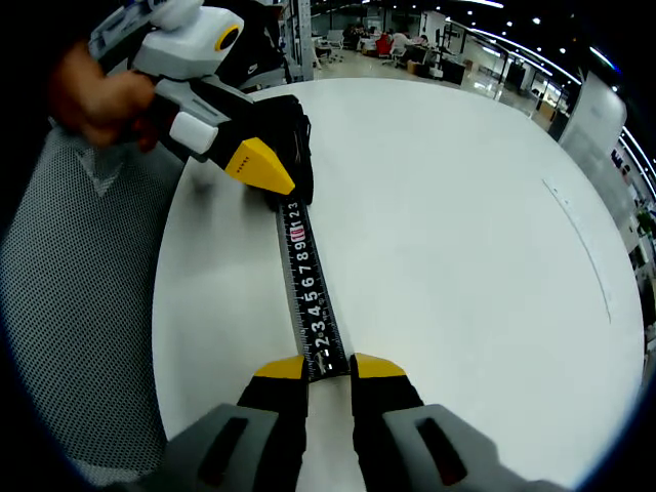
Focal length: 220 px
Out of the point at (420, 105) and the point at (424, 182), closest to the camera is the point at (424, 182).
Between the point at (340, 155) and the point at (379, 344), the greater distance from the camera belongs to the point at (340, 155).
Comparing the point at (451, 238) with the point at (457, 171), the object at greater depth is the point at (457, 171).
